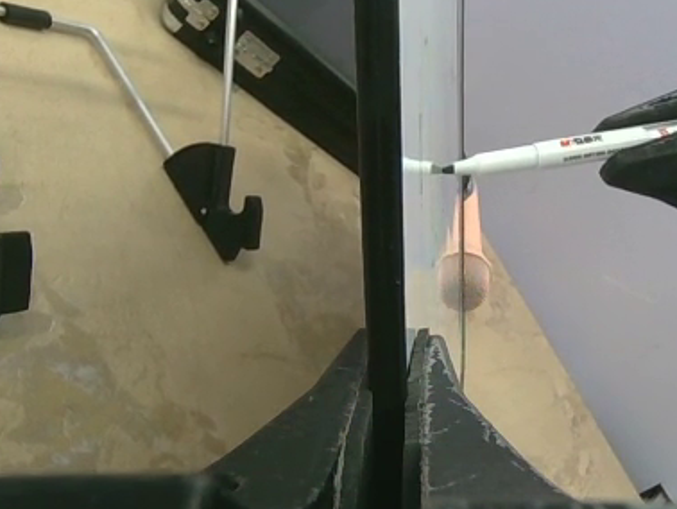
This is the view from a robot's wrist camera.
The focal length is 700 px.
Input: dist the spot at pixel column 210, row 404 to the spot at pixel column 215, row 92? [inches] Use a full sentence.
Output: distance from the spot at pixel column 210, row 404 to the spot at pixel column 215, row 92 is roughly 10.0 inches
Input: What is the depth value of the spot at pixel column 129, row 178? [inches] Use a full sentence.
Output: Along the camera's viewing axis, the spot at pixel column 129, row 178 is 15.6 inches out.
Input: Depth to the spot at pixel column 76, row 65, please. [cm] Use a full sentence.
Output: Measured from the camera, the spot at pixel column 76, row 65 is 41.8 centimetres away.
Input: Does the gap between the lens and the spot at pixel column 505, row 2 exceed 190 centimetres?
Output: no
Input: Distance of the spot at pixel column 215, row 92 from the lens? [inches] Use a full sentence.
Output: The spot at pixel column 215, row 92 has a depth from the camera of 20.3 inches.
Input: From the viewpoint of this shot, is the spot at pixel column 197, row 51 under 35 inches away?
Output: yes
